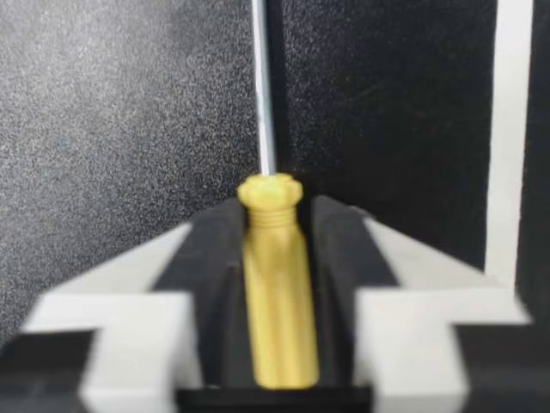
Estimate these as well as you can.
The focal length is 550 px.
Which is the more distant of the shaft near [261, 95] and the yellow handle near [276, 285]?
The shaft
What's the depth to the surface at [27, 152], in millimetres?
165 mm
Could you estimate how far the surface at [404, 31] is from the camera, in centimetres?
14.8 cm
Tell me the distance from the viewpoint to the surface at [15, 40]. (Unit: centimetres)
15.7 cm
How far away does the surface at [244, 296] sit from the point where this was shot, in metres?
0.160 m
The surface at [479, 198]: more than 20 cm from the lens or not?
No
